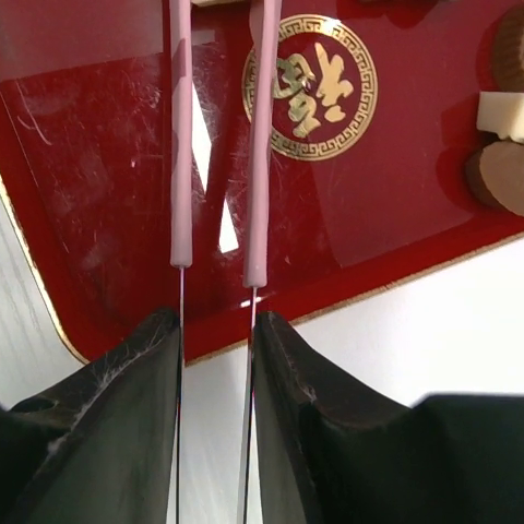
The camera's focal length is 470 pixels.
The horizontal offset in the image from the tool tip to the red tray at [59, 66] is 57 mm to the left.
